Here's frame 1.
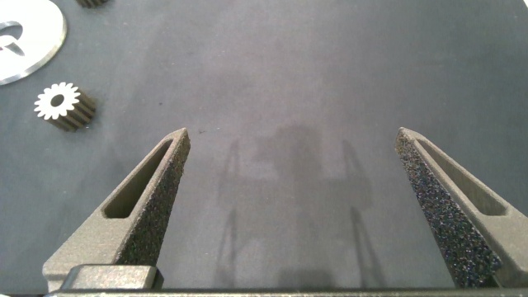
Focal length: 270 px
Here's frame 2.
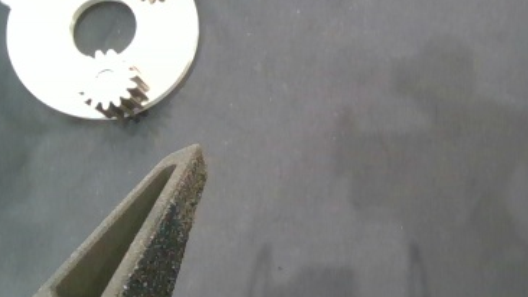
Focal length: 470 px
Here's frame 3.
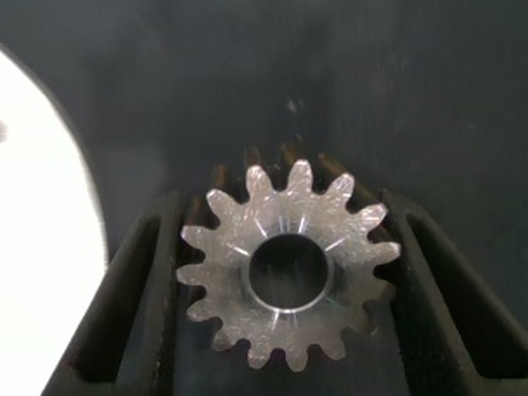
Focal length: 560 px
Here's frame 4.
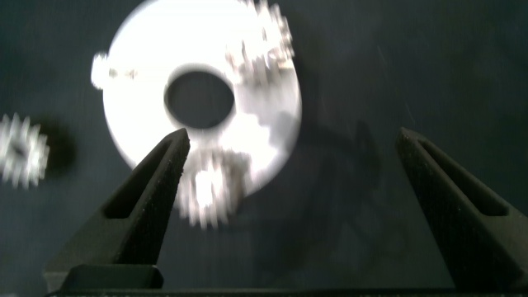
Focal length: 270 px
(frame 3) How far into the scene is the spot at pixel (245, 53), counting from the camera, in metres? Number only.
0.141
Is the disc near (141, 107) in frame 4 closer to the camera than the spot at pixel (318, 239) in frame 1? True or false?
true
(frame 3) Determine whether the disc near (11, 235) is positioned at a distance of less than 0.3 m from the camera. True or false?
true
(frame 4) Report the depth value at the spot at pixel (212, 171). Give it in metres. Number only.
0.179
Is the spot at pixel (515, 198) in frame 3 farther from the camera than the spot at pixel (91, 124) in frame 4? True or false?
false
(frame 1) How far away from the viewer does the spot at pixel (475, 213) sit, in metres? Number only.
0.076
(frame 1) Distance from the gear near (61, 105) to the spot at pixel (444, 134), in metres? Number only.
0.361
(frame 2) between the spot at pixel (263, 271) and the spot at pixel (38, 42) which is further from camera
spot at pixel (38, 42)
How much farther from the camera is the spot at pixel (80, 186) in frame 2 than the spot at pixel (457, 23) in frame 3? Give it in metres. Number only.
0.218
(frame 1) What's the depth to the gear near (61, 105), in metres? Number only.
0.253
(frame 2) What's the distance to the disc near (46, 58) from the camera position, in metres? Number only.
0.376
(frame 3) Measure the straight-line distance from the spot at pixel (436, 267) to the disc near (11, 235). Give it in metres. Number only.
0.102
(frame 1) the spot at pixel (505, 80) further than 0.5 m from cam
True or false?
false
